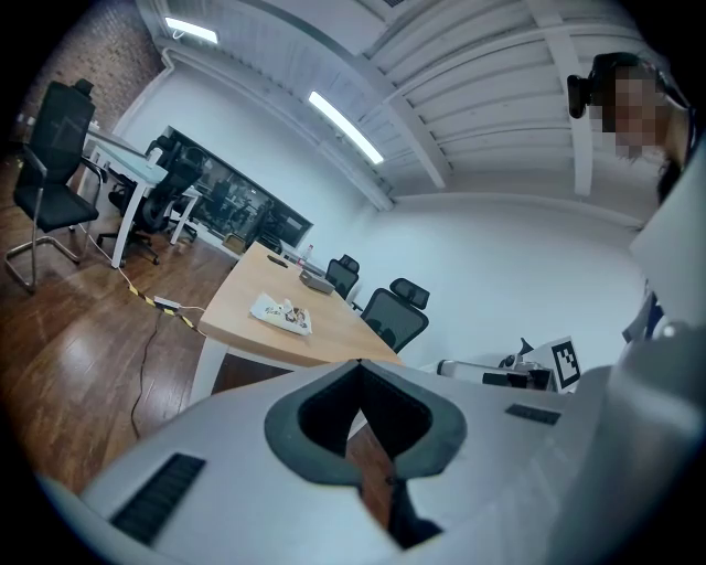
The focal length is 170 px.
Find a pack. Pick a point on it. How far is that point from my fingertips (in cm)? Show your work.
Where the fingertips would meet: pixel (366, 356), depth ≈ 11.0 cm
Pack: pixel (281, 315), depth ≈ 40.3 cm
Forward = object depth - fingertip depth = 40.3 - 11.0 = 29.3 cm
Right of the fingertips ≈ -19.7 cm
Down from the fingertips ≈ 3.7 cm
Straight-line distance = √(forward² + right² + down²) = √(29.3² + (-19.7)² + 3.7²) = 35.5 cm
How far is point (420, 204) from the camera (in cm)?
244.6
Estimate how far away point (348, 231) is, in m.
3.413
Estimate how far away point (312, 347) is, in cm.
41.9
